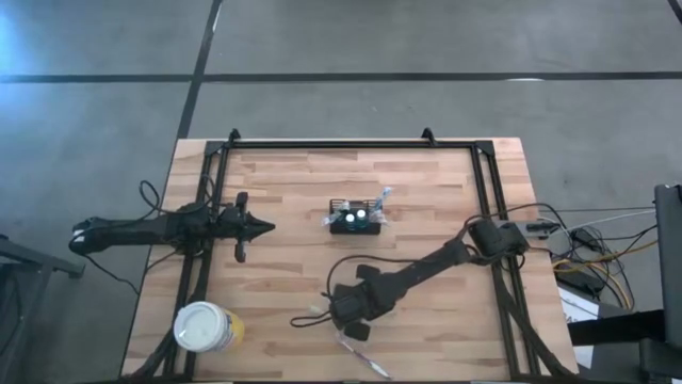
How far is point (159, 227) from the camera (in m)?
0.846
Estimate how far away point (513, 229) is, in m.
0.892
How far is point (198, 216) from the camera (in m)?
0.795
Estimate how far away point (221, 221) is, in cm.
87.5
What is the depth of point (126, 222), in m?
0.840
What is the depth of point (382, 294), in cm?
71.7
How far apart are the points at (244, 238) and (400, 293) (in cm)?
42.5
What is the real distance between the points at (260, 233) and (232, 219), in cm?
10.8
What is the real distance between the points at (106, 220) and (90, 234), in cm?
4.5
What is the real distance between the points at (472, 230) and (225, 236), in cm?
60.2
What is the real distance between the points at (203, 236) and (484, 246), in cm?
67.3
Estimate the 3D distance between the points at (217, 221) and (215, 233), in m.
0.030
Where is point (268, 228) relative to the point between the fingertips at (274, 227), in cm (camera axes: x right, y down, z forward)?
-1.4, 0.1, -1.4
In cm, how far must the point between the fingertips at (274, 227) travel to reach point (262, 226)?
3.2
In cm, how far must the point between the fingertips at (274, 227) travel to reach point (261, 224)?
3.6
